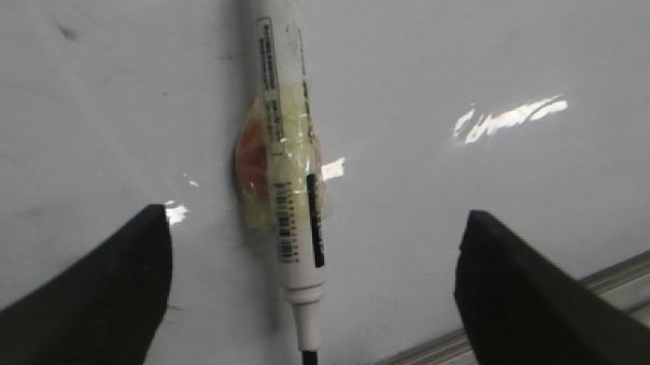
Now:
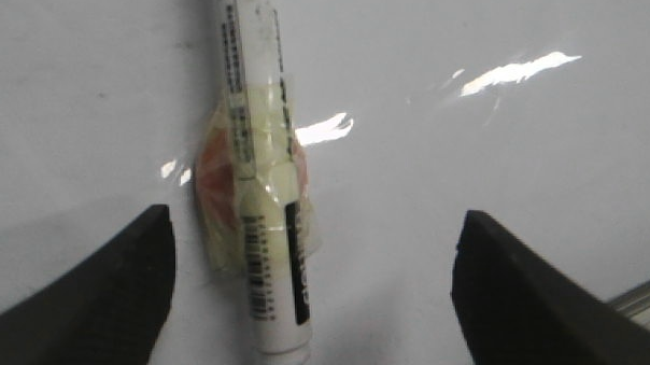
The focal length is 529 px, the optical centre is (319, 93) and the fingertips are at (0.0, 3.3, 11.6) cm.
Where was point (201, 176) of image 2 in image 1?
[240, 156]
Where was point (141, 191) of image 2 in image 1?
[192, 168]
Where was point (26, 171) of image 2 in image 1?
[107, 149]
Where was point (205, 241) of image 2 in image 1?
[241, 209]
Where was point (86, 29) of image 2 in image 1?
[154, 43]
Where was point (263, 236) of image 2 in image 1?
[290, 197]
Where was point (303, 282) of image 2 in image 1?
[320, 236]
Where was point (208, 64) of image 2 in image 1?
[243, 72]
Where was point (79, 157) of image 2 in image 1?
[146, 140]
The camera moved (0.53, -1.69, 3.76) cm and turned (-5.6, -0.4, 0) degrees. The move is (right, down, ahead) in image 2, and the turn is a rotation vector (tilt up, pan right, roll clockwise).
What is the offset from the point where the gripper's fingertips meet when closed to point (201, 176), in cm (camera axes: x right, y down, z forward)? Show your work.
In image 1: (240, 156)
Lens distortion: small
Without the rotation = (240, 156) rotated by (5.6, 0.4, 0) degrees = (244, 104)
Shift in y = 104 - 176 = -72 px
Pixels from centre = 104 - 93 = 11 px
Depth = (focal length * move down - pixels from centre * move ahead) / shift = (529 * (-1.69) - 11 * 3.76) / (-72) = (-894.01 - 41.36) / (-72) = -935.37 / (-72) = 13.0 cm
Right of the camera = (x - centre x) * depth / focal length = (201 - 319) * 13.0 / 529 = -2.9 cm
Down from the camera = (y - centre y) * depth / focal length = (176 - 93) * 13.0 / 529 = 2.0 cm
Offset = (right, down, depth) - fingertips = (-2.9, 2.0, 13.0) - (0.0, 3.3, 11.6) = (-2.9, -1.3, 1.4) cm
If I closed now, would that point be between the fingertips? no
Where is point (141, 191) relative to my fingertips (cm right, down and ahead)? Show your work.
In image 1: (192, 168)
Lens distortion: small
Without the rotation = (192, 168) rotated by (5.6, 0.4, 0) degrees = (197, 116)
Shift in y = 116 - 191 = -75 px
Pixels from centre = 116 - 93 = 23 px
Depth = (focal length * move down - pixels from centre * move ahead) / shift = (529 * (-1.69) - 23 * 3.76) / (-75) = (-894.01 - 86.48) / (-75) = -980.49 / (-75) = 13.1 cm
Right of the camera = (x - centre x) * depth / focal length = (141 - 319) * 13.1 / 529 = -4.4 cm
Down from the camera = (y - centre y) * depth / focal length = (191 - 93) * 13.1 / 529 = 2.4 cm
Offset = (right, down, depth) - fingertips = (-4.4, 2.4, 13.1) - (0.0, 3.3, 11.6) = (-4.4, -0.9, 1.5) cm
If I closed now, would that point be between the fingertips? no
